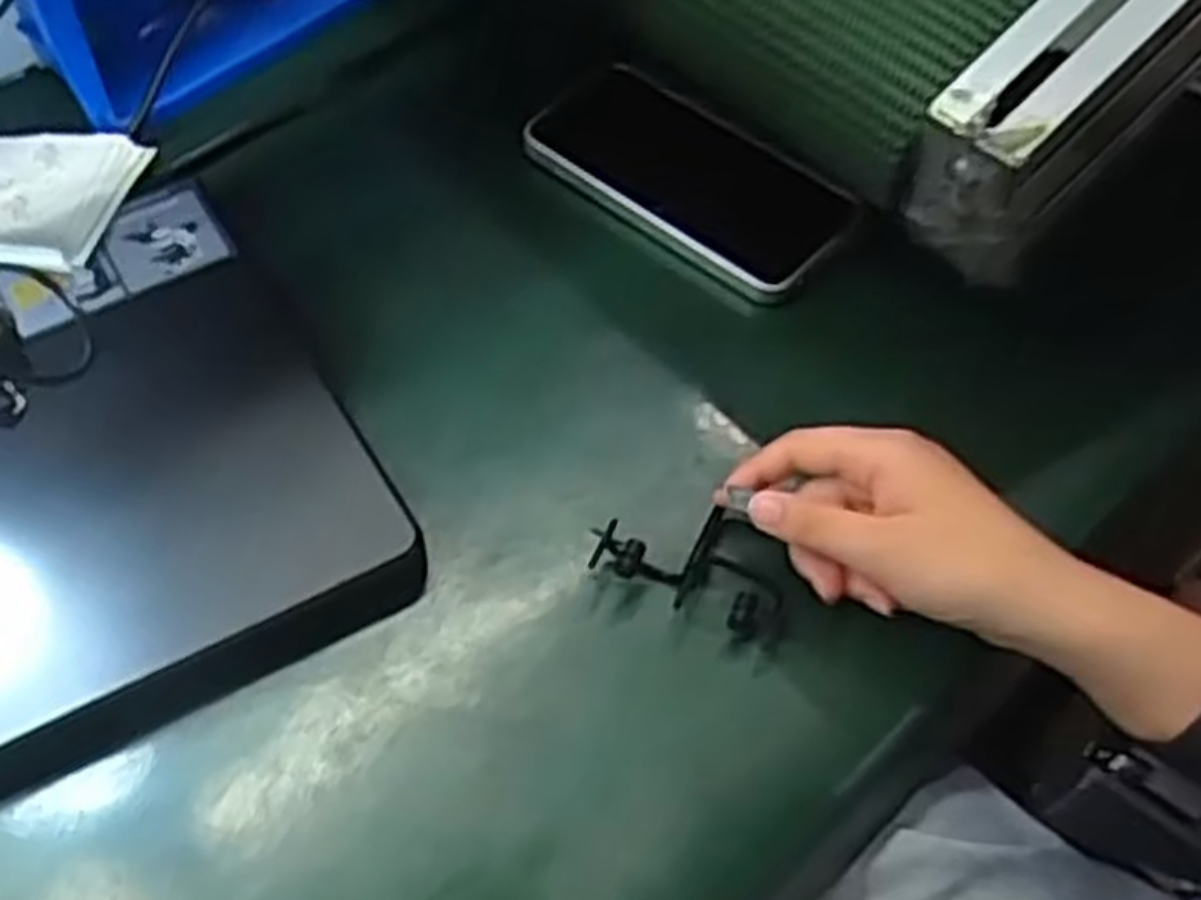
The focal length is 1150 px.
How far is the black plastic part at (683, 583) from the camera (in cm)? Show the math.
Edges: (593, 530), (780, 622)
Actual size across the view ≈ 8.5 cm
Apparent size = √((780 - 593)² + (622 - 530)²) = 208 px
Distance = focal length × actual size / apparent size = 1150 × 8.5 / 208 = 47.0 cm
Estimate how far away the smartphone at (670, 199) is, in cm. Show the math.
Edges: (557, 99), (822, 262)
Actual size across the view ≈ 15.7 cm
Apparent size = √((822 - 557)² + (262 - 99)²) = 311 px
Distance = focal length × actual size / apparent size = 1150 × 15.7 / 311 = 58.1 cm
